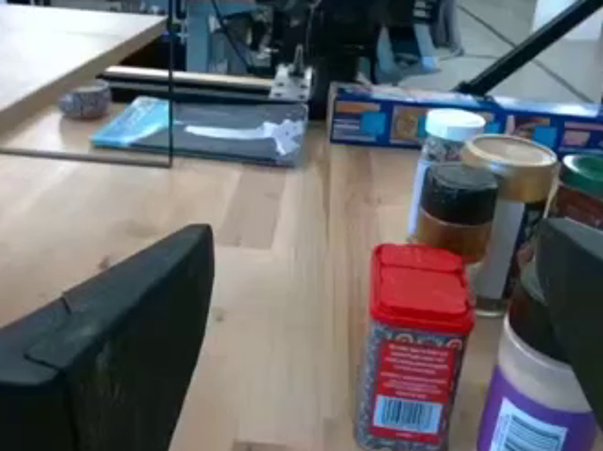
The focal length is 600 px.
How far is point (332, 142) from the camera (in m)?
0.687
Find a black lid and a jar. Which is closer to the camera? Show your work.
Black lid: at (459, 191), depth ~ 33.3 cm
Jar: at (451, 125), depth ~ 40.4 cm
Depths: 33.3 < 40.4
Closer to the camera: black lid
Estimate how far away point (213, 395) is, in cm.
31.3
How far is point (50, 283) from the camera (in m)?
0.394
